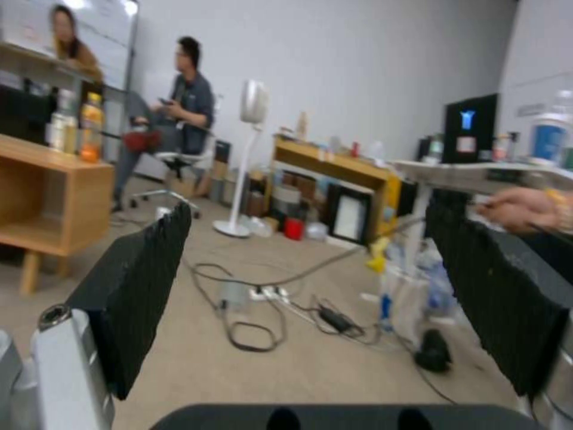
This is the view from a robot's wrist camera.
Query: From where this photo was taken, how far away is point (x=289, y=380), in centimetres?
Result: ~102.5 centimetres
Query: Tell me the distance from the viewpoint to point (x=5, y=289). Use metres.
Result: ~1.055 metres
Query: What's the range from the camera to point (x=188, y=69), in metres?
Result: ~2.530 metres
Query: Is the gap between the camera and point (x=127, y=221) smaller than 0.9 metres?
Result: no
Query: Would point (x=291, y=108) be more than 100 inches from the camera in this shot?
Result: yes
